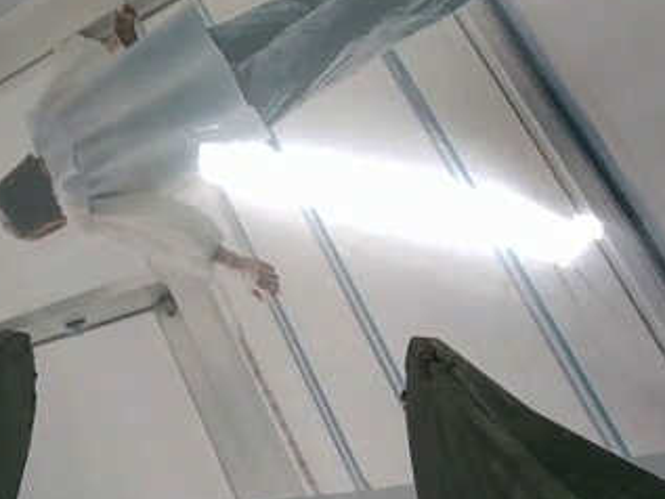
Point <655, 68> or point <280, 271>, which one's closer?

point <655, 68>

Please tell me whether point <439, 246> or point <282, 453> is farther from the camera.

point <282, 453>

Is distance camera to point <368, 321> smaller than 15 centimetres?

nope

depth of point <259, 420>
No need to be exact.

25 centimetres

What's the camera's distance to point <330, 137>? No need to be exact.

21 centimetres

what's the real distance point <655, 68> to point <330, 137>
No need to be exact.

7 centimetres

